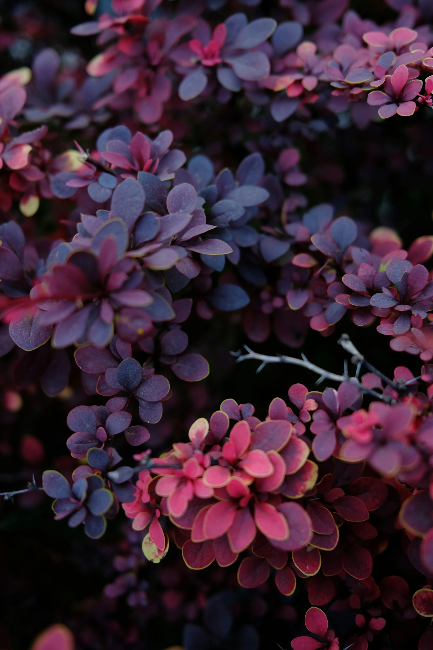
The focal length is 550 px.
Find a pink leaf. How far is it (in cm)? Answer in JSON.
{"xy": [241, 530], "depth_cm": 18.7}
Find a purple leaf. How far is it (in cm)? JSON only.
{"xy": [128, 201], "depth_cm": 20.2}
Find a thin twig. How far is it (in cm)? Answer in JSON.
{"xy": [309, 367], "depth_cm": 20.9}
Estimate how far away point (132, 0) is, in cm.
29.2
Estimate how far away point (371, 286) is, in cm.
24.1
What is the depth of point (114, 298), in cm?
18.5
